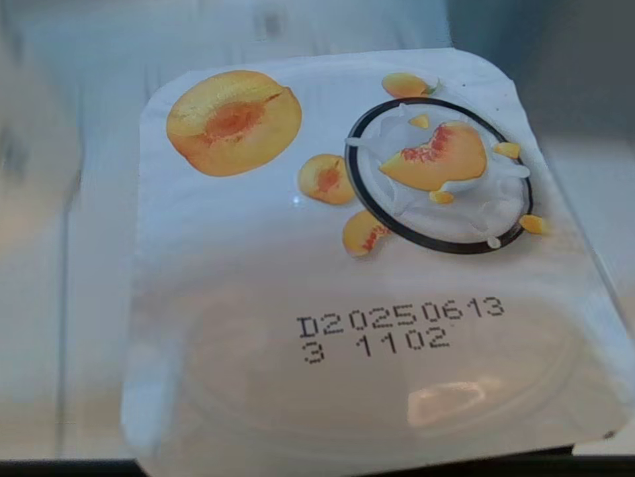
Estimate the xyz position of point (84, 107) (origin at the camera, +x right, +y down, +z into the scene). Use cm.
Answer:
(-8.3, -4.6, 14.9)

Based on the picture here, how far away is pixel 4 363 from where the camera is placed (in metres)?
0.12

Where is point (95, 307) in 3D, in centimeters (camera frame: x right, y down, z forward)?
(-6.6, 2.0, 12.4)

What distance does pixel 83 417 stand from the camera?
113mm

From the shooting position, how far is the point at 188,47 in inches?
6.46

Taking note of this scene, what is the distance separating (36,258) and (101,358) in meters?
0.04

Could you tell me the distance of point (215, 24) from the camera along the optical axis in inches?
6.56

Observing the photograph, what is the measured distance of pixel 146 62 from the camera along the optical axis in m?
0.16

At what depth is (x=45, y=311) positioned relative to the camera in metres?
0.12

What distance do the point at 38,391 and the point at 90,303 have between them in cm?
2.7

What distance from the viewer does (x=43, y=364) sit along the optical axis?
11.8 cm

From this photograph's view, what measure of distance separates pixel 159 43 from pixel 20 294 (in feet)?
0.34

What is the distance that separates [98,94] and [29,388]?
0.10 metres

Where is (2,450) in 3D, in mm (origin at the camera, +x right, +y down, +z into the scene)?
(-85, 57, 110)

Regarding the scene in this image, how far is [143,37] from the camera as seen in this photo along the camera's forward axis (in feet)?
0.54

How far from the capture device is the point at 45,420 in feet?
0.37

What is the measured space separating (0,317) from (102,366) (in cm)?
3.7

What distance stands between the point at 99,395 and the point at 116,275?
3.4cm
